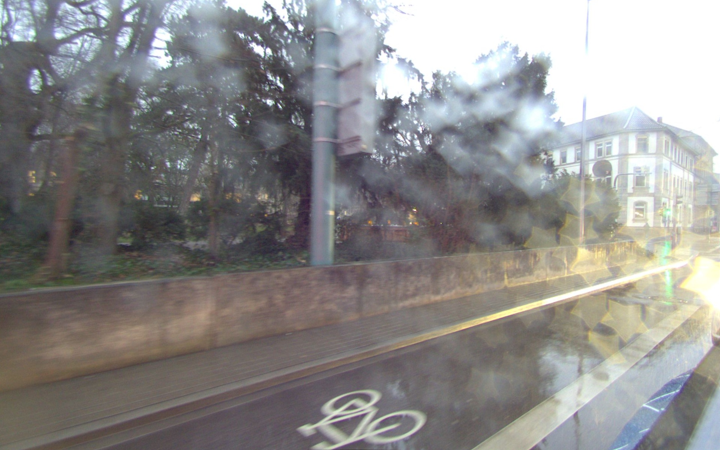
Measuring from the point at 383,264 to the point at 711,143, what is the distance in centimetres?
8082

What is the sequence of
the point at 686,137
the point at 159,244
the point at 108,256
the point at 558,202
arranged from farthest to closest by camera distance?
1. the point at 686,137
2. the point at 558,202
3. the point at 159,244
4. the point at 108,256

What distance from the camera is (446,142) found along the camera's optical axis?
43.7 feet

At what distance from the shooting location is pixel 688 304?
7.30 m

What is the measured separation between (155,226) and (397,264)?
27.2 feet

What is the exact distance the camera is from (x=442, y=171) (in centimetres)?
1060

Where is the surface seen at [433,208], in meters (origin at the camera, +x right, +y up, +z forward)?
(1.84, 0.41, 9.40)

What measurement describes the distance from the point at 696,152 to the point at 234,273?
7344cm

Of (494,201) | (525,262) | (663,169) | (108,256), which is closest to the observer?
(525,262)

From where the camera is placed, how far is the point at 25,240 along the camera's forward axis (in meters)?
12.2

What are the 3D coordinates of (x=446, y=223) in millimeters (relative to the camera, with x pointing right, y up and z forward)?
(2610, 37, 11307)

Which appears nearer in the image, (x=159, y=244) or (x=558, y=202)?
(x=159, y=244)

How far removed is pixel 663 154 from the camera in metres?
43.1

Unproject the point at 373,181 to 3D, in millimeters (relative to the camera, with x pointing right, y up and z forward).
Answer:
(448, 1409, 12505)

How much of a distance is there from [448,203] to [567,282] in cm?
385

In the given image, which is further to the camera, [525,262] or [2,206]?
[2,206]

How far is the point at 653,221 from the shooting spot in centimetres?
4361

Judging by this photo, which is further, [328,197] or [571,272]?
[571,272]

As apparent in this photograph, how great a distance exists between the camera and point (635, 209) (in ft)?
145

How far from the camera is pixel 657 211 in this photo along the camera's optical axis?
43412 mm

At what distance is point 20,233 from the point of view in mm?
12415

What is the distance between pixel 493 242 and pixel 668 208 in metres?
41.1

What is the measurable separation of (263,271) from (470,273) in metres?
3.89
